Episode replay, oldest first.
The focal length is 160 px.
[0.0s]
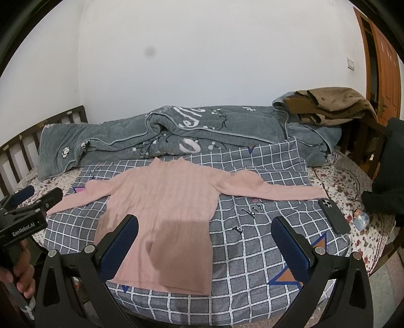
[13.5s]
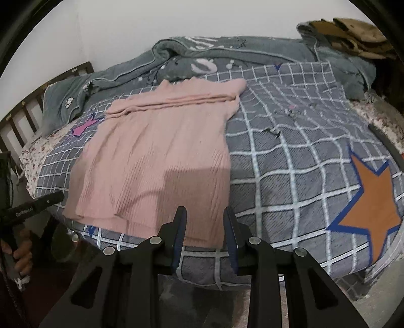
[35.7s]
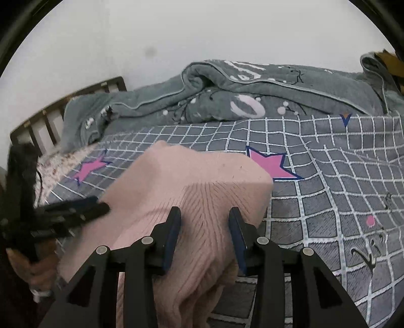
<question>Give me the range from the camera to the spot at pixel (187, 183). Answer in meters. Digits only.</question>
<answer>0.160</answer>
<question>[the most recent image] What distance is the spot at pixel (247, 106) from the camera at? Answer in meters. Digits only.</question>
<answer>0.378</answer>
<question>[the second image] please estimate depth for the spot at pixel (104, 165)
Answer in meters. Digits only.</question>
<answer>0.213</answer>
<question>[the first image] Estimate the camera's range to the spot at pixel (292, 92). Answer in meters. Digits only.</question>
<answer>0.641</answer>
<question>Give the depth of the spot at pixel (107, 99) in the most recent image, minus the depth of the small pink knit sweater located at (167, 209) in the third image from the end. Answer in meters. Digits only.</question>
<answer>0.280</answer>
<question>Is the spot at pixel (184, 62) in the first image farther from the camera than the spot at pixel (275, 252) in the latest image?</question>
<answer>yes</answer>
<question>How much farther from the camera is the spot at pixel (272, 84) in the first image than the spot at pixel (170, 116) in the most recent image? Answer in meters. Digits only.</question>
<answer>0.363</answer>
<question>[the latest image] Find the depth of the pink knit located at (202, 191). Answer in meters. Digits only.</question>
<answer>0.143</answer>
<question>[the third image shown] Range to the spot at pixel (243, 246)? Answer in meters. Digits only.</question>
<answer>0.075</answer>
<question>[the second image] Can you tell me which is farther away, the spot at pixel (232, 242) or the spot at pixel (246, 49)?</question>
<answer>spot at pixel (246, 49)</answer>
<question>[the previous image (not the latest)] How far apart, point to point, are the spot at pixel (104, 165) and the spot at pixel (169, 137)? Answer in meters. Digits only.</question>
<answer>0.116</answer>
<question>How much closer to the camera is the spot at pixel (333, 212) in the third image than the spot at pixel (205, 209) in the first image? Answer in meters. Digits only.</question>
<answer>0.278</answer>
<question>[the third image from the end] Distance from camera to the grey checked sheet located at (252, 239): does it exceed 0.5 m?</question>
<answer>no</answer>
